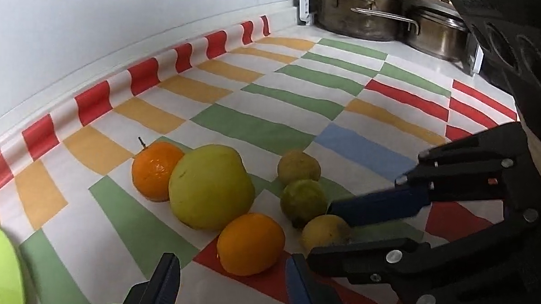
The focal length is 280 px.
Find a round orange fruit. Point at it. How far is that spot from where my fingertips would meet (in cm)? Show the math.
Where the fingertips would meet: pixel (231, 261), depth ≈ 13.1 cm
Round orange fruit: pixel (251, 242), depth ≈ 13.2 cm
Forward = object depth - fingertip depth = 13.2 - 13.1 = 0.1 cm
Right of the fingertips ≈ 1.0 cm
Down from the fingertips ≈ -0.9 cm
Straight-line distance = √(forward² + right² + down²) = √(0.1² + 1.0² + (-0.9)²) = 1.3 cm
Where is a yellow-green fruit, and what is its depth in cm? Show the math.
Location: (211, 189)
Edge pixels: (171, 206), (246, 171)
Size in pixels = √((246 - 171)² + (206 - 171)²) = 83 px
Actual size ≈ 4.5 cm
Distance = focal length × actual size / size in pixels = 280 × 4.5 / 83 = 15.2 cm
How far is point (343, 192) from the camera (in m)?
0.180
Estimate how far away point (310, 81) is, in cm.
30.7
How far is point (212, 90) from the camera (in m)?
0.307
